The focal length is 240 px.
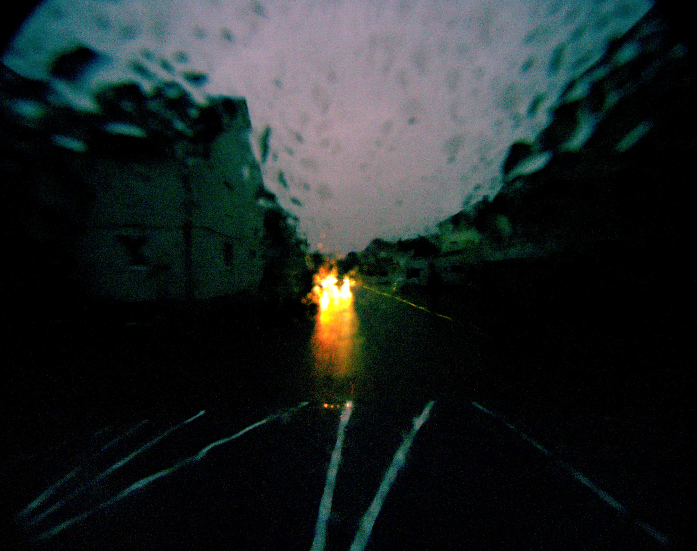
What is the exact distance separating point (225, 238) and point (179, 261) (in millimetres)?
2457

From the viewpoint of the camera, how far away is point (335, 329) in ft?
25.7

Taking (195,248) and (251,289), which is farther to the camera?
(251,289)

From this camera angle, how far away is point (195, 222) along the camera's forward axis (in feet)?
29.3

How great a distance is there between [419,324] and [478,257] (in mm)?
14135

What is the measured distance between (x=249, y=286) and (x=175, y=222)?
573cm

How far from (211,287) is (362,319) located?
6110mm

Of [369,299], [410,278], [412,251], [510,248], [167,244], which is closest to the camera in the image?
[167,244]

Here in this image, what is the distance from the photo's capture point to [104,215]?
8.74 m

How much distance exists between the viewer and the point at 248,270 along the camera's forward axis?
13.9m

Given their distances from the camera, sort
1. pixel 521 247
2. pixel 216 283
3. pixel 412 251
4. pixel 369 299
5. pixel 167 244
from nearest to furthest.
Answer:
pixel 167 244
pixel 216 283
pixel 521 247
pixel 369 299
pixel 412 251

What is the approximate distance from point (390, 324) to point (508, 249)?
9.35 metres

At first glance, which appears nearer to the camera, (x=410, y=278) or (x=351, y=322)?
(x=351, y=322)

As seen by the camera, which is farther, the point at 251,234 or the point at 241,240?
the point at 251,234

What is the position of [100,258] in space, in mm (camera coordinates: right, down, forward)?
(-8953, -722, 8790)

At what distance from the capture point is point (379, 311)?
1130cm

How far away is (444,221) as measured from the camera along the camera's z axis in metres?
39.9

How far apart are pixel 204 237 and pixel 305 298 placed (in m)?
4.46

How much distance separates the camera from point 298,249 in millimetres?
37628

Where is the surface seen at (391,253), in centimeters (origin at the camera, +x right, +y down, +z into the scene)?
(966, -570, 5711)

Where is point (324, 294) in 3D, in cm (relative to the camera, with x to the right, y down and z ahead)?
(-233, 152, 2299)

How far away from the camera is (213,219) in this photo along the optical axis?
9.89 metres

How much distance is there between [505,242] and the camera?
13808 mm
